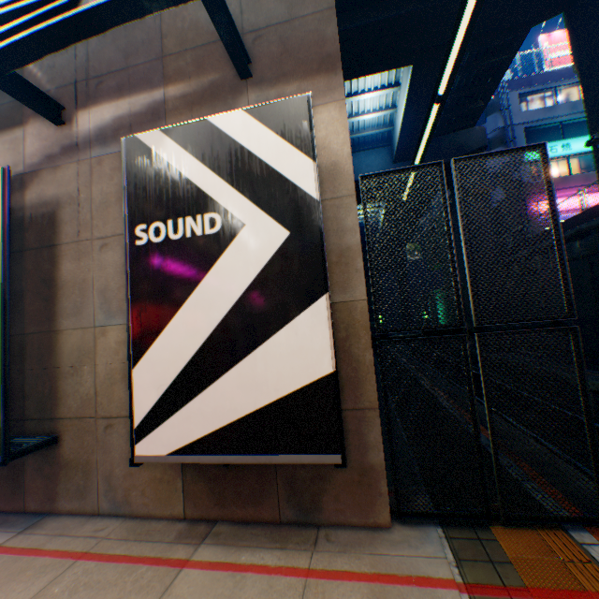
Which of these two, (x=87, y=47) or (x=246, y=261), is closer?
(x=246, y=261)

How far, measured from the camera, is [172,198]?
3.95m

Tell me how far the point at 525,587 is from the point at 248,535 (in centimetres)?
310

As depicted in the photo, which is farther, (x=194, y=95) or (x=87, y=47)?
(x=87, y=47)

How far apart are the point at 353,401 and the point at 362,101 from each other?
743 inches

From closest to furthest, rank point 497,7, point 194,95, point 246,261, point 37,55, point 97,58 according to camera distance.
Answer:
point 246,261, point 37,55, point 194,95, point 97,58, point 497,7

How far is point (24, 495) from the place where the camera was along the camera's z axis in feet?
16.8

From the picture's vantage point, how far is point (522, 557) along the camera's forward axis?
329 centimetres

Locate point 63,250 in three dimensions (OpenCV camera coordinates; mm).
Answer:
(-4201, -874, 5324)

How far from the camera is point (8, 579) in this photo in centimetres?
358

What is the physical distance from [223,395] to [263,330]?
3.03 ft

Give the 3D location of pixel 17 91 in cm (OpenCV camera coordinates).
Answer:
(-445, -329, 473)

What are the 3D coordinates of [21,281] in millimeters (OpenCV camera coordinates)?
(-5060, -333, 5461)

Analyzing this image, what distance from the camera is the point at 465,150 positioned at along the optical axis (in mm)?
20562

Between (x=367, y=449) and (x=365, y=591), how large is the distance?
1394mm

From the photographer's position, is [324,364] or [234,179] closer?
[324,364]

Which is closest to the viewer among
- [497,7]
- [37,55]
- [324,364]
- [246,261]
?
[324,364]

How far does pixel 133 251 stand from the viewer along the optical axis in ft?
13.2

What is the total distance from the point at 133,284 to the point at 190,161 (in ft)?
5.90

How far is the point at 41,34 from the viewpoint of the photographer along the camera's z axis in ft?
12.2

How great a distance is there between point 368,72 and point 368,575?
1569 centimetres

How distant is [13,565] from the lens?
12.5 feet

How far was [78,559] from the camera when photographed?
3.82m
